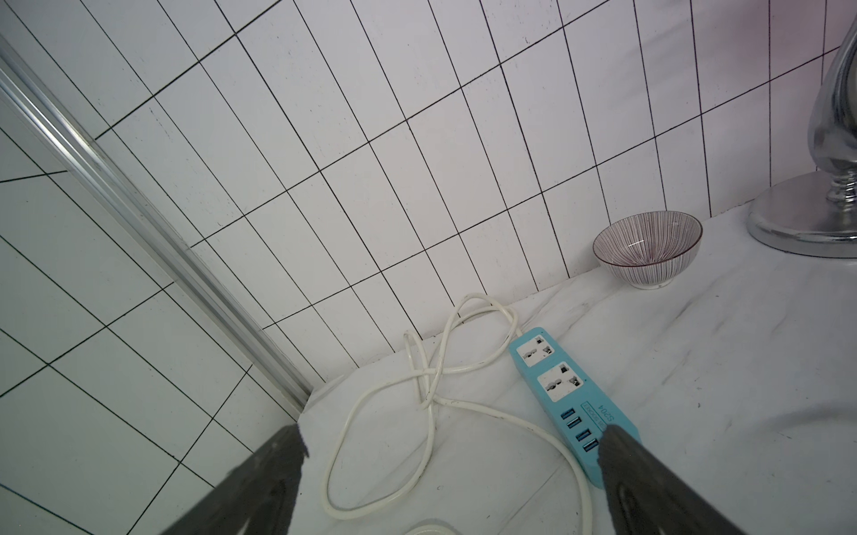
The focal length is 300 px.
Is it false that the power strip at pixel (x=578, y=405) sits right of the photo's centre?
no

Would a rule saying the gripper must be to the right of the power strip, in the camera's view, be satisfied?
no

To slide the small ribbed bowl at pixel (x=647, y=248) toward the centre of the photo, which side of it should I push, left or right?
right

